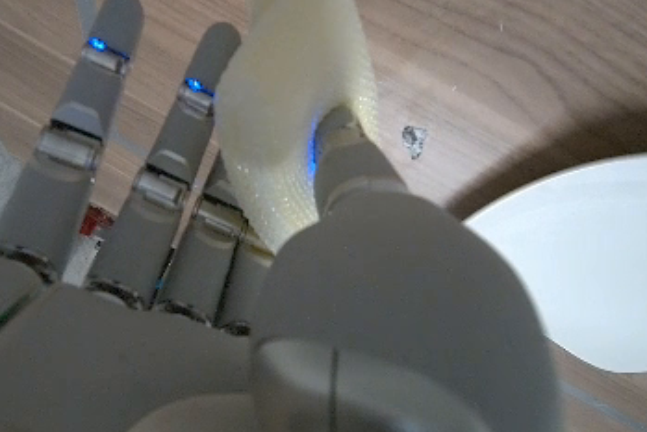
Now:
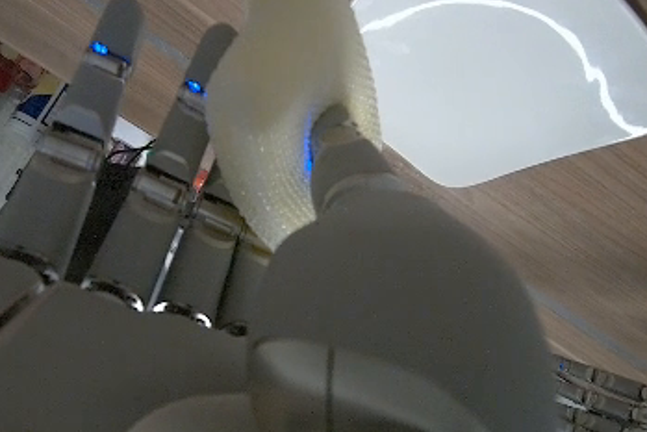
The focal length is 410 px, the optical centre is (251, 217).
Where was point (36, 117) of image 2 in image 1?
hidden
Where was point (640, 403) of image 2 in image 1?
out of view
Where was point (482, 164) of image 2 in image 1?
out of view
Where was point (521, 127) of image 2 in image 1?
out of view
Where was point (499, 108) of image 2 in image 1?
out of view
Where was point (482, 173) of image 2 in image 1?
out of view
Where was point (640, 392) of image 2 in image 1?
out of view
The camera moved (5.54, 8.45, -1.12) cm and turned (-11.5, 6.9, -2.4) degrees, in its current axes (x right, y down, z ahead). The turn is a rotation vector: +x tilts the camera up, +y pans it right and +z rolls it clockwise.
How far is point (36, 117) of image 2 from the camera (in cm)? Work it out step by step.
In image 1: hidden, so can't triangulate
Depth by eye ≈ 90.4 cm
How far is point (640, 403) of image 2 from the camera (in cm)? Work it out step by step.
In image 1: out of view, so can't triangulate
Depth by eye ≈ 40.0 cm
